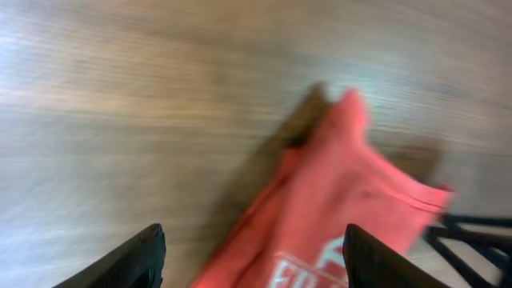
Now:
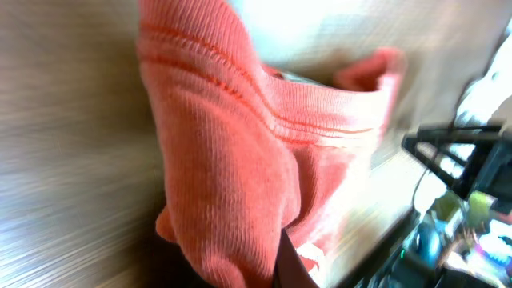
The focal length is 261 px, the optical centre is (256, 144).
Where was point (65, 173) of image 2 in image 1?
[198, 158]
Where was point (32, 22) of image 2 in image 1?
[215, 79]
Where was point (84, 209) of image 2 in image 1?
[198, 184]
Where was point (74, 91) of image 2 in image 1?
[219, 114]
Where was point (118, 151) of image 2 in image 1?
[227, 154]
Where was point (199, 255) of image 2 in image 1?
moved
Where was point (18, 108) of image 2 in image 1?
[194, 117]
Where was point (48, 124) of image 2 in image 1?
[202, 128]
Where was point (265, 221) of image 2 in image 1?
moved
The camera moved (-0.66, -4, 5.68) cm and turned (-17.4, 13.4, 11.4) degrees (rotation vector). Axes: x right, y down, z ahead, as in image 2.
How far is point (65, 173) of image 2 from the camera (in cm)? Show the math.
In image 1: (198, 158)
Lens distortion: small
With the camera's turn undone = (198, 158) rotated by (17.4, -13.4, -11.4) degrees = (123, 95)
Parallax in y = 95 − 173 = -78 px
Pixels from centre = 95 − 144 = -49 px
Depth = (focal length × move down − pixels from centre × move ahead) / parallax = (261 × (-4) − (-49) × 5.68) / (-78) = (-1044 − (-278.32)) / (-78) = -765.68 / (-78) = 9.8 cm
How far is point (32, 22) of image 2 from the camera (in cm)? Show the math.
In image 1: (215, 79)
Lens distortion: small
With the camera's turn undone = (215, 79) rotated by (17.4, -13.4, -11.4) degrees = (114, -6)
Parallax in x = 114 − 32 = 82 px
Pixels from centre = 114 − 256 = -142 px
Depth = (focal length × move right − pixels from centre × move ahead) / parallax = (261 × (-0.66) − (-142) × 5.68) / 82 = (-172.26 − (-806.56)) / 82 = 634.3 / 82 = 7.7 cm
